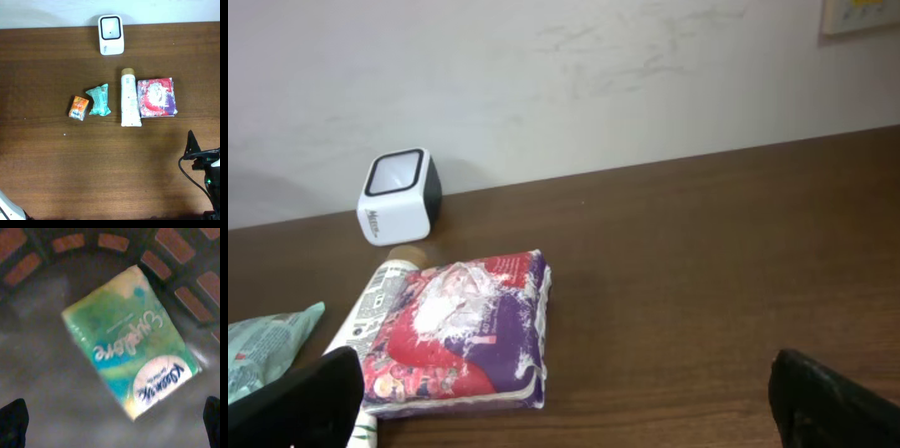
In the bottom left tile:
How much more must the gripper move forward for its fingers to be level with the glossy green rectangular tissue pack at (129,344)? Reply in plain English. Estimated 0.024 meters.
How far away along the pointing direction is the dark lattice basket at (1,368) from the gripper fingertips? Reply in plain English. 0.034 meters forward.
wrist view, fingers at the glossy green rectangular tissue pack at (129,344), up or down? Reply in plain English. Go up.
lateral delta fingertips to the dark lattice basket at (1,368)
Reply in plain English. About 0.073 meters to the left, I think.
